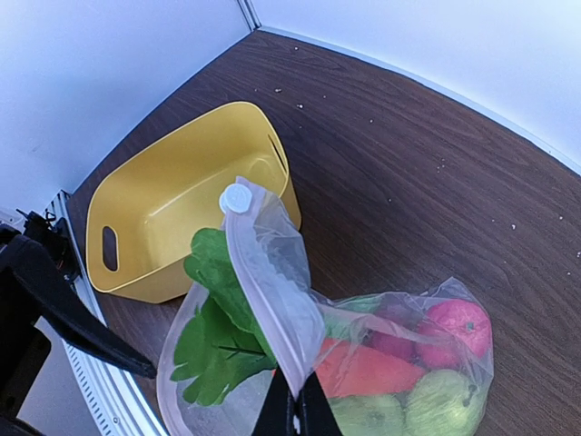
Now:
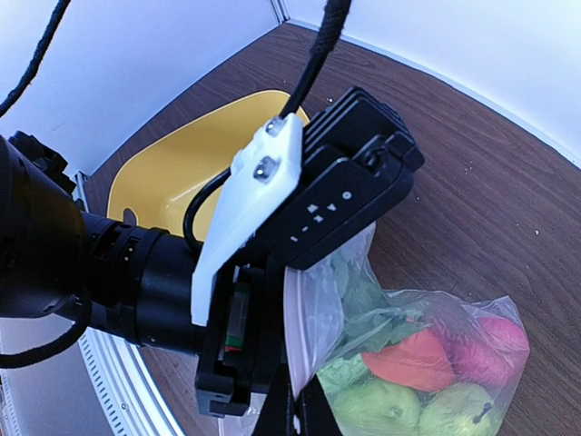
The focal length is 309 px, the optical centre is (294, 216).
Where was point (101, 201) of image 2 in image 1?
[83, 219]
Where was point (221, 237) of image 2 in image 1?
moved
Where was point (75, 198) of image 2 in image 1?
[58, 218]
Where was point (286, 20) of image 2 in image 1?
[257, 27]
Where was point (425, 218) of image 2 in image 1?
[397, 219]
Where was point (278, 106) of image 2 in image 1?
[247, 117]
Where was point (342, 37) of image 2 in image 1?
[312, 41]
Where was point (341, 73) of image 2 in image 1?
[311, 78]
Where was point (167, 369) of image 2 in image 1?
[154, 381]
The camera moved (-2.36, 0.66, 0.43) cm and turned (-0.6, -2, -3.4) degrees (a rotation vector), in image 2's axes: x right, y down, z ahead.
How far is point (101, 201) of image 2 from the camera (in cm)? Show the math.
Match in image 1: (83, 219)
Lens distortion: too large to triangulate
Depth by eye ~ 60.0 cm
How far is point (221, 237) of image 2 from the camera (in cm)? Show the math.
Match in image 1: it moved, so can't triangulate
Depth by eye ~ 9.0 cm
